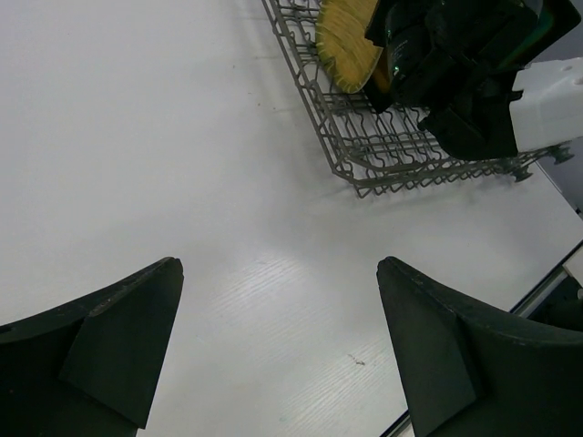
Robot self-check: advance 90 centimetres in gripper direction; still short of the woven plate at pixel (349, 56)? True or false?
False
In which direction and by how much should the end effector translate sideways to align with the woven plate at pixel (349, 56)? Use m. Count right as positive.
+0.086
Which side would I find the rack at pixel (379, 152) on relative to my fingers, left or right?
right
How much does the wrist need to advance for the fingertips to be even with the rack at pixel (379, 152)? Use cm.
33.4
